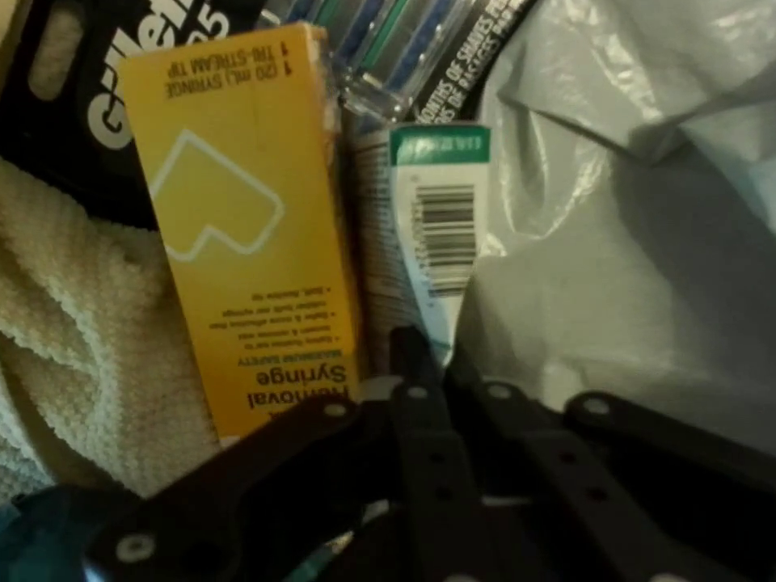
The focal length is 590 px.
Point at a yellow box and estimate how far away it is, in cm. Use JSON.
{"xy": [233, 114], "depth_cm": 13.4}
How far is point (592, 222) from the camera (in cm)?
17.7
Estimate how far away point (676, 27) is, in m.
0.161
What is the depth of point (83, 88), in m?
0.189
